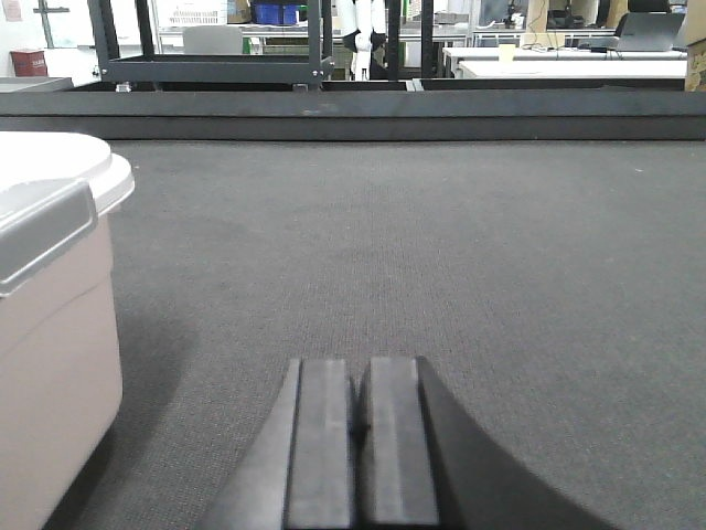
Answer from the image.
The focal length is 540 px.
depth reading for pixel (x=583, y=205): 644 mm
bin pixel: (x=50, y=332)
camera-to-pixel (x=210, y=400) distance: 339 mm
